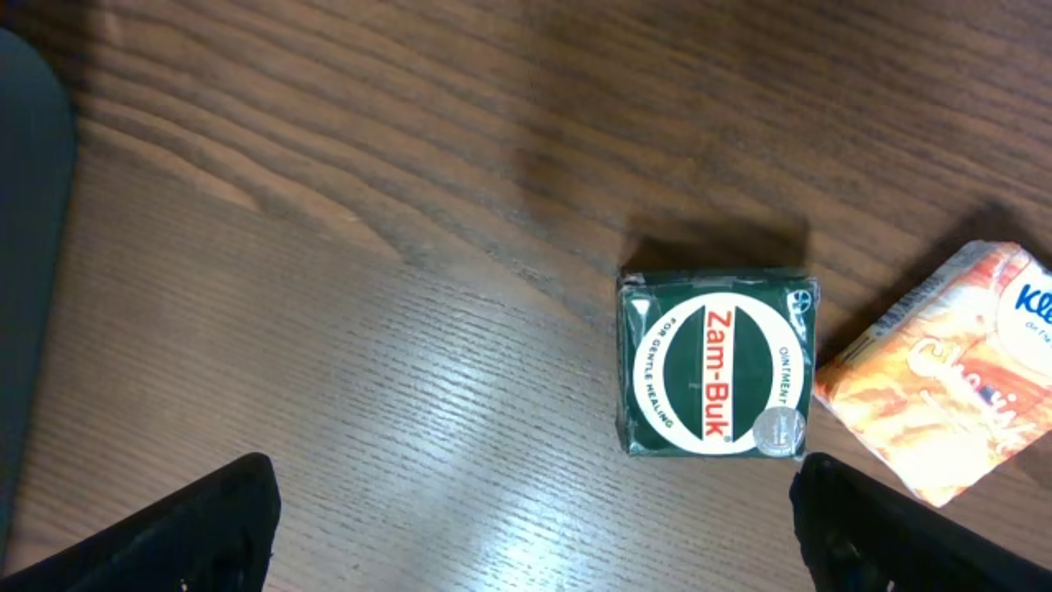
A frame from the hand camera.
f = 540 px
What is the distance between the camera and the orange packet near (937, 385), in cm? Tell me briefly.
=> The orange packet near (937, 385) sits 16.6 centimeters from the camera.
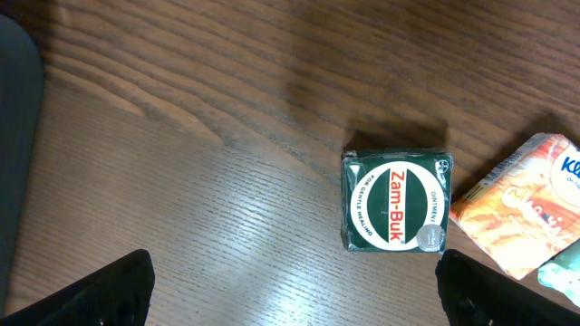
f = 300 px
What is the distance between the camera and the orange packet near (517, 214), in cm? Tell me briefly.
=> The orange packet near (517, 214) sits 16.6 centimeters from the camera.
